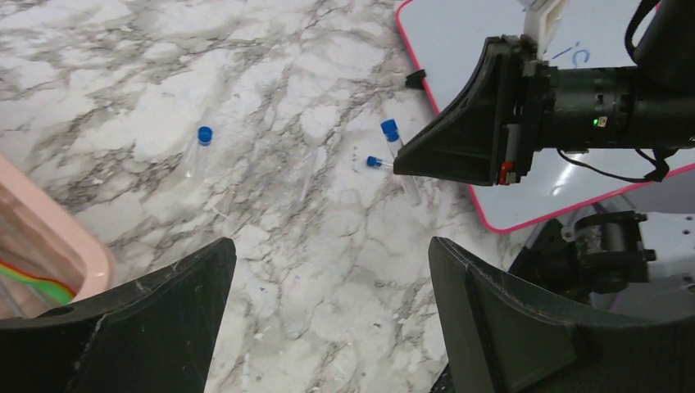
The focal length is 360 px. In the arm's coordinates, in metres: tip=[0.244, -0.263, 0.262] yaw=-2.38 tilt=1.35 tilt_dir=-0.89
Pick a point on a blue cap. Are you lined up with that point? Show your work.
Blue cap: at (203, 131)
Going straight down, the gripper lands at: (251, 323)
Error right in the image: about -0.073 m
Error up in the image: about 0.151 m
Image right, in the arm's axes = (cos(yaw), sin(yaw)) = (cos(-2.38), sin(-2.38)) = (-0.724, -0.690)
Image up, in the arm's axes = (-sin(yaw), cos(yaw)) = (0.690, -0.724)
Move = error right * image right + error up * image up = -0.073 * (-0.724, -0.690) + 0.151 * (0.690, -0.724) = (0.157, -0.059) m
Target = tip + move = (0.244, -0.263) + (0.157, -0.059) = (0.401, -0.322) m
Distance to move = sqrt(0.157^2 + (-0.059)^2) = 0.168 m
Lined up (within 0.02 m)? 0.168 >= 0.02, so no
